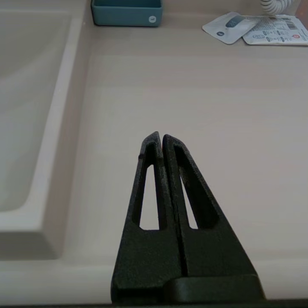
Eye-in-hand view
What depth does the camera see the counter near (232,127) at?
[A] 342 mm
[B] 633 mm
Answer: A
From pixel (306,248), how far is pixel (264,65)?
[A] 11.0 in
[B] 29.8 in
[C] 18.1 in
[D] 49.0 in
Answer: A
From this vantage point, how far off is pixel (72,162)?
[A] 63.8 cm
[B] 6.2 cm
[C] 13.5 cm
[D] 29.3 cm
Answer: D
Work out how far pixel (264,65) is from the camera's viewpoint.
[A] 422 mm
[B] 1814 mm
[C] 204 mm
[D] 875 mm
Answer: A
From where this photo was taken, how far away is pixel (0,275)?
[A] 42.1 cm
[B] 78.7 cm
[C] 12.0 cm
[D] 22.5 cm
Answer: D
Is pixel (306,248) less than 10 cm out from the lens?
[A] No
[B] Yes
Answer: A
